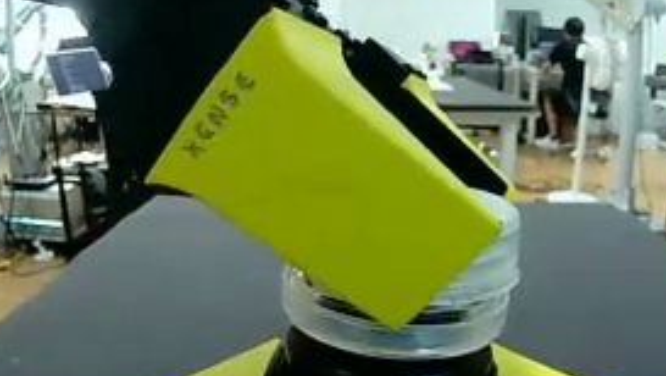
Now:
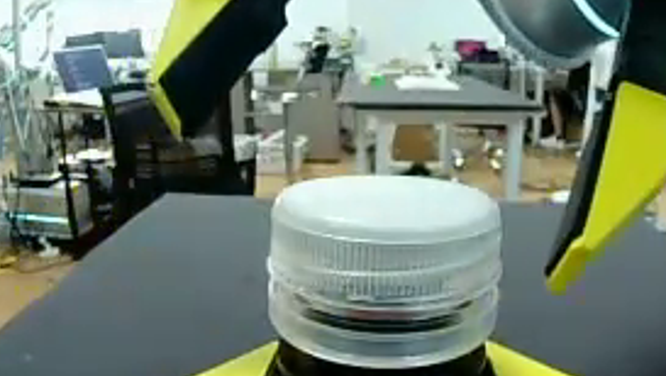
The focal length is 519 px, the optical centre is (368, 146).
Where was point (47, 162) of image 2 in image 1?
[41, 165]
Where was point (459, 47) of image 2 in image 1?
[453, 48]
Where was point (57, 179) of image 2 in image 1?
[51, 182]
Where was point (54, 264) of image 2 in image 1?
[48, 267]
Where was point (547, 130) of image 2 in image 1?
[542, 130]
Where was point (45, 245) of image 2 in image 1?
[39, 248]
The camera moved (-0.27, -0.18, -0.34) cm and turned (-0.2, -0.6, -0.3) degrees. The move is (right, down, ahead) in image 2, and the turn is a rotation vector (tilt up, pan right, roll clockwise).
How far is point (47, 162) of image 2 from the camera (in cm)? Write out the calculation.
In image 1: (41, 165)
Lens distortion: too large to triangulate
Estimated depth ≈ 218.5 cm
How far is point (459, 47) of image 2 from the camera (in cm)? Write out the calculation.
In image 1: (453, 48)
Lens distortion: small
Corrected for the turn = (453, 48) rotated by (0.2, 0.6, 0.3) degrees = (459, 46)
Parallax in y = 46 - 47 = -1 px, too small to triangulate
Estimated depth ≈ 375.4 cm
